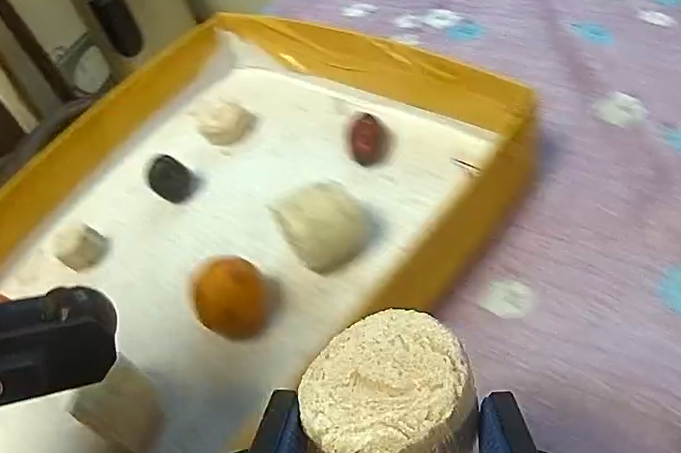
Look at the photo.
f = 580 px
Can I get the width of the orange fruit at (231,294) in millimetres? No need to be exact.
Probably around 31 millimeters.
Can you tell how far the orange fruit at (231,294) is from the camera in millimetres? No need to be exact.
It's roughly 219 millimeters from the lens.
